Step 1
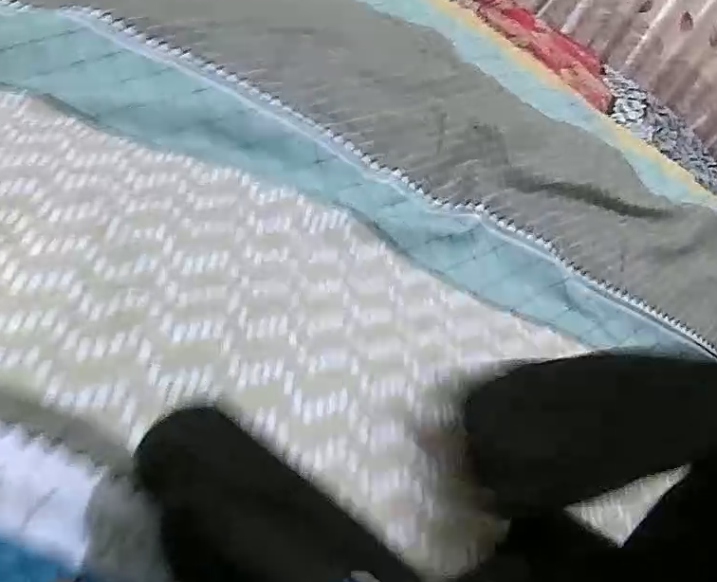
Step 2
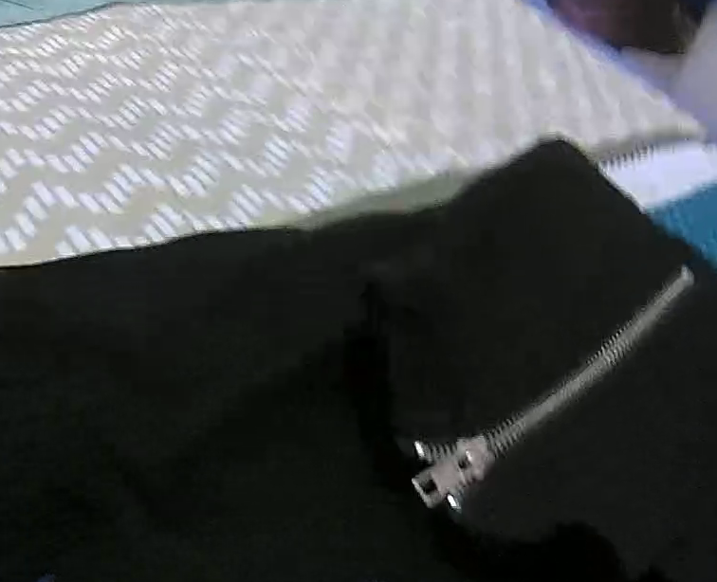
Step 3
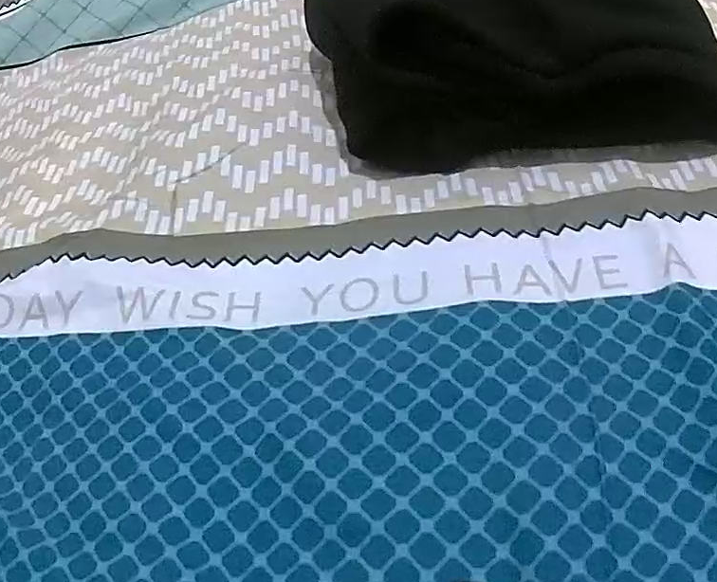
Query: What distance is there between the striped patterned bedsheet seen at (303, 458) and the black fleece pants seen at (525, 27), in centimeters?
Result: 21.8 centimetres.
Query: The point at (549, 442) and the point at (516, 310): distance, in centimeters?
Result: 5.9 centimetres.
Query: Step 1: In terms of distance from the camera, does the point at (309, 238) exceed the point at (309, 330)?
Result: Yes.
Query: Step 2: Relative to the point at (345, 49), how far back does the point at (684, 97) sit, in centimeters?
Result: 27.7 centimetres.
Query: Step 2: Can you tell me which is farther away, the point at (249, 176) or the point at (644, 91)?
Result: The point at (644, 91).
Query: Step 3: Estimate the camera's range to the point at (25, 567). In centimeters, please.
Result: 21.8 centimetres.
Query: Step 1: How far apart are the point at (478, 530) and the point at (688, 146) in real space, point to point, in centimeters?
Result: 85.9 centimetres.
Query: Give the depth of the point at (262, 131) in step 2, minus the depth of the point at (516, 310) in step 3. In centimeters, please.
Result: 7.3 centimetres.
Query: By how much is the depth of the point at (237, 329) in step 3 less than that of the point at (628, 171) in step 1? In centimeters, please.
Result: 47.7 centimetres.
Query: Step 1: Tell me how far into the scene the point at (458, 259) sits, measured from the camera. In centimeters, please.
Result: 57.5 centimetres.
